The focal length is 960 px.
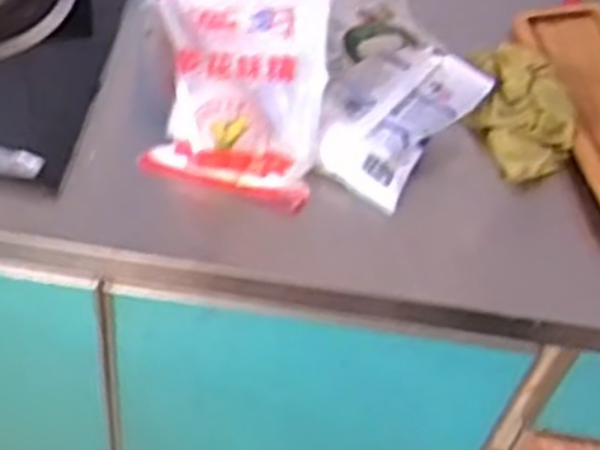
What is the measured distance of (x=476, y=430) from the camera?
45.32 inches

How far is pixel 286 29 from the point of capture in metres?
0.842

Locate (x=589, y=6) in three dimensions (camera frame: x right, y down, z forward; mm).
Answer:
(310, -236, 1047)

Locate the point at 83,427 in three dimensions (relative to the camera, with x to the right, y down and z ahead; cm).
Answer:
(-32.8, 30.5, 142.9)

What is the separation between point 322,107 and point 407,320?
203mm

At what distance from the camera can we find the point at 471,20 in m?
1.183

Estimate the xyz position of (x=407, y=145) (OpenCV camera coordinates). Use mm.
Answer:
(96, -72, 866)

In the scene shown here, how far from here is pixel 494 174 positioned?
36.00 inches

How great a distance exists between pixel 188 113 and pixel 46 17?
243mm

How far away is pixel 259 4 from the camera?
846 millimetres

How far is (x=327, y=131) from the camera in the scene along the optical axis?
857 millimetres

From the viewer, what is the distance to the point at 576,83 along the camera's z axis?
3.326ft

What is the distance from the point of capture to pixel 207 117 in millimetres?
831

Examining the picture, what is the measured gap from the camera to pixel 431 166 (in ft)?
3.023

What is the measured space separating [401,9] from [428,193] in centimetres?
19.9
